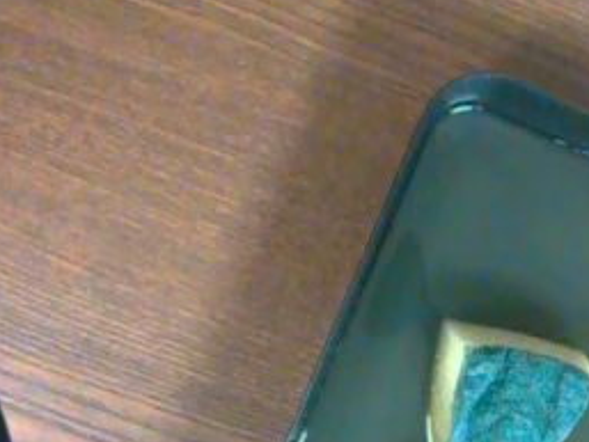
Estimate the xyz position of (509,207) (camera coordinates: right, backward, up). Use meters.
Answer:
(0.085, -0.285, 0.005)

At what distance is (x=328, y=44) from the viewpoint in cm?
29.1

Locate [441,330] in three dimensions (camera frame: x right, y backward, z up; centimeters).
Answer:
(5.7, -28.7, -4.2)

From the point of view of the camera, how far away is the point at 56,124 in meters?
0.298

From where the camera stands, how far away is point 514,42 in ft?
0.941

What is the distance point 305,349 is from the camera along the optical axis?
0.970ft

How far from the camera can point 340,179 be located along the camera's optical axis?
11.51 inches

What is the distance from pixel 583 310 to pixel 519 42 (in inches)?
4.32

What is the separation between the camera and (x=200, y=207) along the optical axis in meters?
0.296

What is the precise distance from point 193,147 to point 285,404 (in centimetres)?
10.6

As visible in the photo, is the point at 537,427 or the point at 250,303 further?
the point at 250,303

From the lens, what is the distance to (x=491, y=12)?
0.942 ft

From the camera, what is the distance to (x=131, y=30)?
0.295 m

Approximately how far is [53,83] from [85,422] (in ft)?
0.429

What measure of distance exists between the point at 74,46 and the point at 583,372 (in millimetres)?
227

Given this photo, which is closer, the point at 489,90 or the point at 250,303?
the point at 489,90

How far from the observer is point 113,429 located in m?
0.300

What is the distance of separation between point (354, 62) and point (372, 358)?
0.115 metres

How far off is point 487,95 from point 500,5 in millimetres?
48

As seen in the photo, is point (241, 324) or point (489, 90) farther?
point (241, 324)

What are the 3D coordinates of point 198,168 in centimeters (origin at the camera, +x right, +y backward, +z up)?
(-3.6, -29.5, 2.1)
